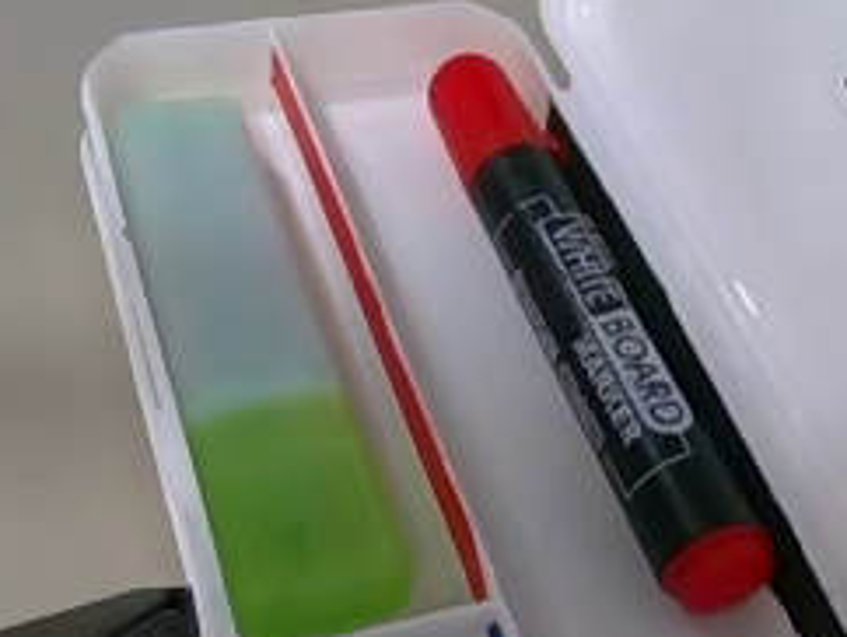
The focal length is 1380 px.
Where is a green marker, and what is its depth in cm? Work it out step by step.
Pixel: (309, 540)
Edge pixels: (174, 386), (323, 345)
Span in the image = sqrt((323 - 174)**2 + (386 - 345)**2) = 155 px
Real span ~ 2.4 cm
Depth = focal length * real span / span in the image = 1380 * 2.4 / 155 = 21.4 cm
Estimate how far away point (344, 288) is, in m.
0.246
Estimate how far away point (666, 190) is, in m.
0.247
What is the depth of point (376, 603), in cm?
20.0
